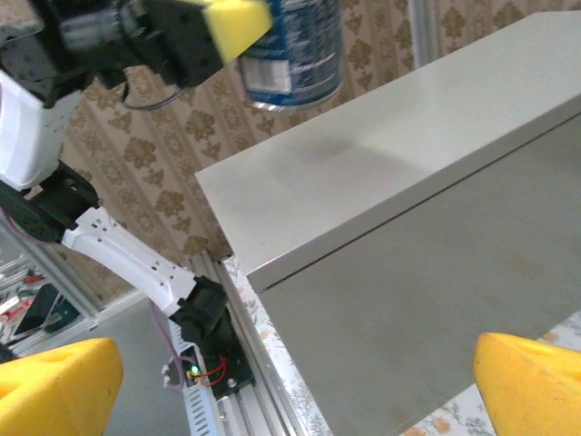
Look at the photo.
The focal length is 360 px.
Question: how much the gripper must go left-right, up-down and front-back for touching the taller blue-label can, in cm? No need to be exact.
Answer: Left by 0 cm / up by 6 cm / forward by 20 cm

